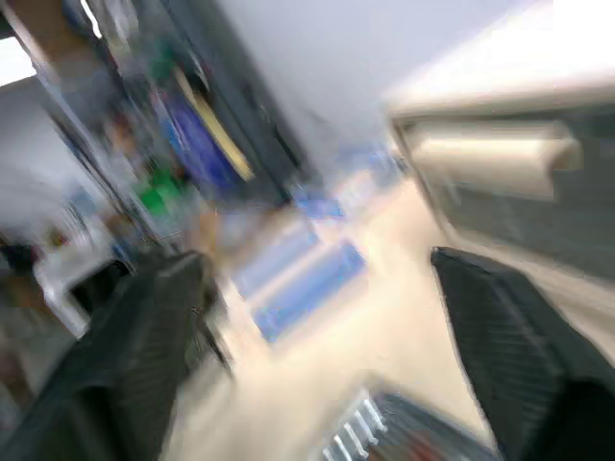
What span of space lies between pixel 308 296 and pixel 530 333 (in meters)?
0.451

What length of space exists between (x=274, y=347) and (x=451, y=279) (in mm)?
427

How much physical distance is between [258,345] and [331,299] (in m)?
0.121

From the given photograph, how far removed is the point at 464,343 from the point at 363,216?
1.751 ft

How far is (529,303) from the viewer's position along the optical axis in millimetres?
65

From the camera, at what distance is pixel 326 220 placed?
2.310ft

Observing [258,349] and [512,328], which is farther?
[258,349]

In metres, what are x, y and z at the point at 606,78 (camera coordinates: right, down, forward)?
(0.130, -0.065, 0.160)

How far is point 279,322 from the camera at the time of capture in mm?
513

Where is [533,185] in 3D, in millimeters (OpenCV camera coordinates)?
(122, -23, 198)

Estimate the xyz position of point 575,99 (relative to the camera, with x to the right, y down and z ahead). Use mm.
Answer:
(130, -62, 178)

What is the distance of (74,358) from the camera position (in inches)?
2.37

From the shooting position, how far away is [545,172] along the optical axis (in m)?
0.184

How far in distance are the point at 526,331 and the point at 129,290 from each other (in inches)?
2.75

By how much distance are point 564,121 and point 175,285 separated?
0.674 ft

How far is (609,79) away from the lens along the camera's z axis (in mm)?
159

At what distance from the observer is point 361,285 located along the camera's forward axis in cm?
49.5

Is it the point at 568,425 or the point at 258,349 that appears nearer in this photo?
the point at 568,425

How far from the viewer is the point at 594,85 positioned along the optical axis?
6.52 inches

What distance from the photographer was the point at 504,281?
7.1cm
